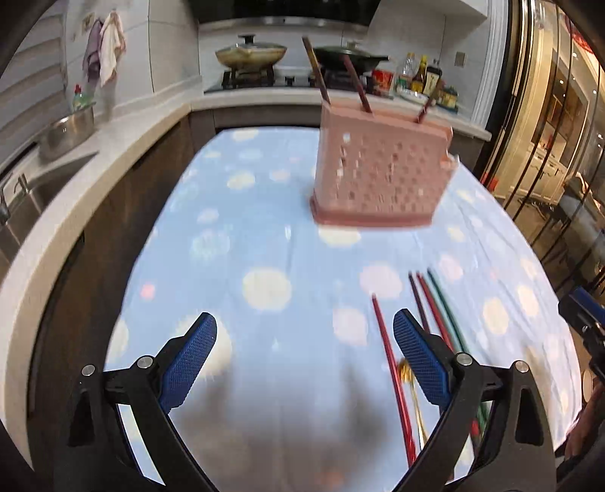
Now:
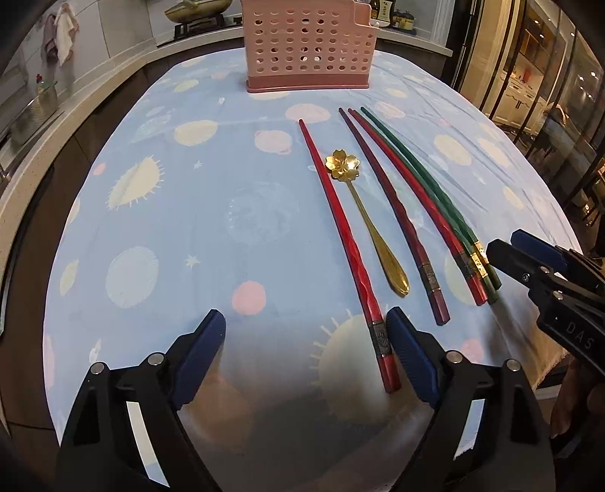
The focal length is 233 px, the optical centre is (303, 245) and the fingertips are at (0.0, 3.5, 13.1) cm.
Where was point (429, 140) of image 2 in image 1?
[479, 310]
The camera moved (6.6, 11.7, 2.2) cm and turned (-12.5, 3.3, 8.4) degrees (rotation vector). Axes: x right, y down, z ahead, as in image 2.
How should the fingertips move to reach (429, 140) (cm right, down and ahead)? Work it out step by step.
Same point in image 1: (479, 310)
Lens distortion: too large to triangulate
Depth by eye ≈ 21.4 cm
Right of the camera ≈ 14.1 cm
Down from the camera ≈ -11.7 cm
Offset = (right, down, depth) - fingertips = (14.1, -11.7, 21.4) - (0.0, 3.5, 13.1) = (14.1, -15.2, 8.3) cm
Would closing now pinch that exact spot? no
